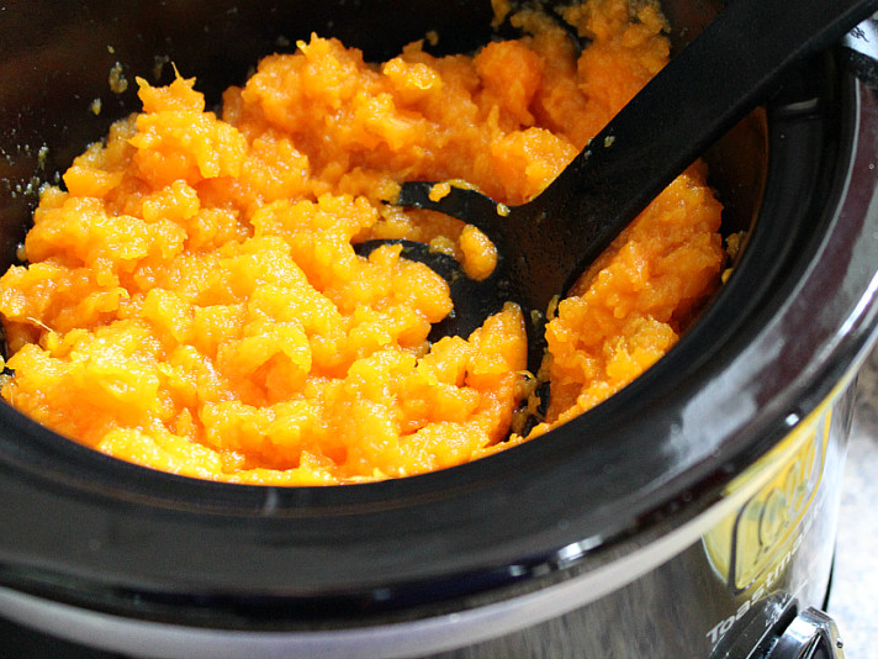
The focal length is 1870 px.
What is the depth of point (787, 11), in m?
0.479
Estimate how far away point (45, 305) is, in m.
0.536
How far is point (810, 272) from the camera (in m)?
0.445
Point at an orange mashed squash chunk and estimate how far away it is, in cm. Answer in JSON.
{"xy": [283, 290], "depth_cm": 52.4}
